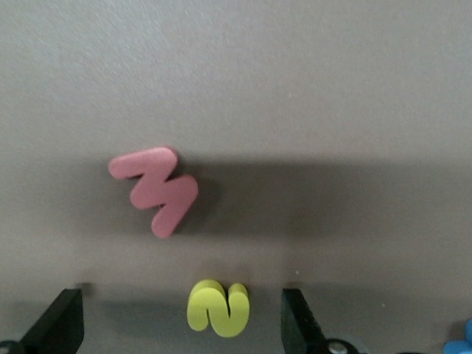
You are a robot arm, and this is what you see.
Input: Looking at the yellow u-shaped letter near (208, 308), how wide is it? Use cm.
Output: about 2.4 centimeters
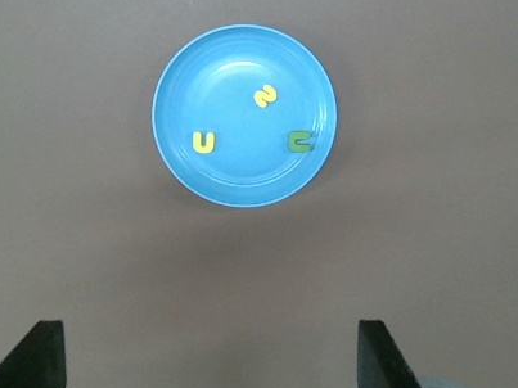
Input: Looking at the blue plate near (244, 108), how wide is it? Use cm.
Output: about 19.5 centimeters
